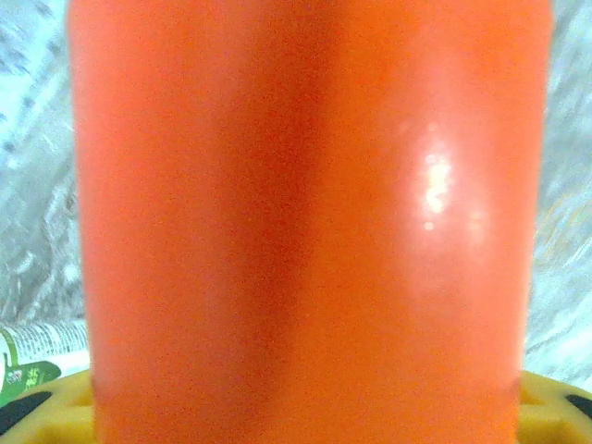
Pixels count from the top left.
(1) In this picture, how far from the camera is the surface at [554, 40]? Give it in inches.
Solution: It's 6.8 inches away.
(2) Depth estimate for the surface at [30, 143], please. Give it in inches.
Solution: 14.2 inches.
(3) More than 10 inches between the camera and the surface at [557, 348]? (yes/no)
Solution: No
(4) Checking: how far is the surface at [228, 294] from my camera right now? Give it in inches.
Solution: About 1.8 inches.
